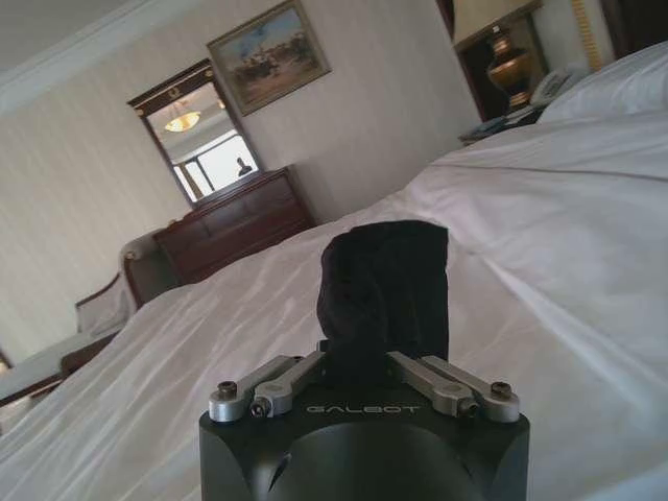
### Depth check: which is nearer the camera, point <106, 442> or point <130, 63>?
point <106, 442>

### closer one? point <36, 217> / point <477, 231>
point <477, 231>

### does point <323, 215> exceed 6.4 feet in distance from the camera
yep

### What is the distance between the camera and point <282, 181>? Round it.
10 feet

### Tell me the distance from the camera to point <469, 90>. Round it.
11 feet

